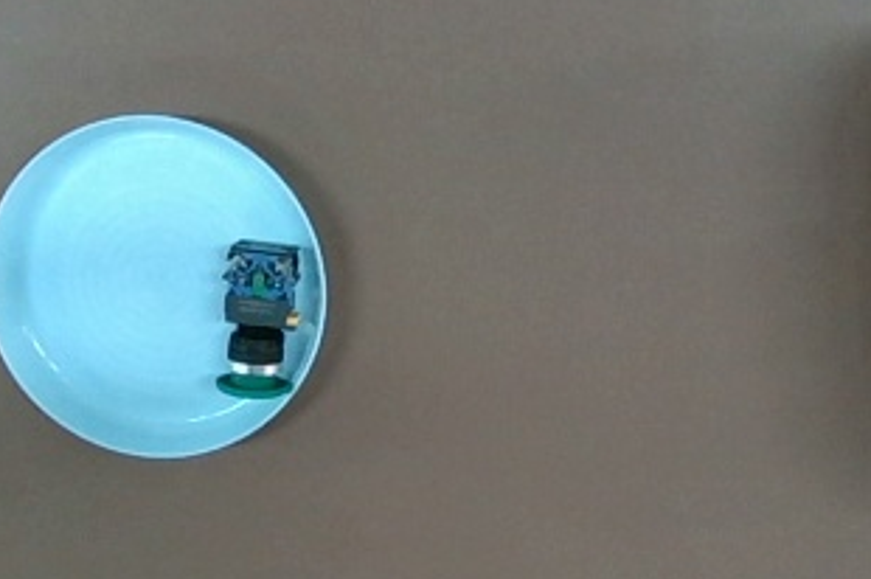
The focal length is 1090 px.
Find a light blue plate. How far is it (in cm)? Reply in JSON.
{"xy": [116, 226], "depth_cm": 58.4}
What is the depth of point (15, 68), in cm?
57.8
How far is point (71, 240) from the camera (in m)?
0.59
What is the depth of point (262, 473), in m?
0.60
